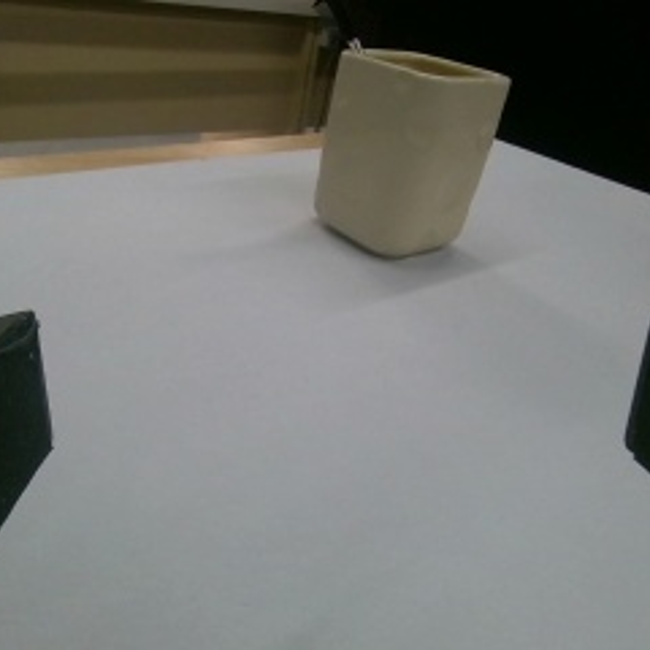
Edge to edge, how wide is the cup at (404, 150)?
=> Maybe 99 mm.
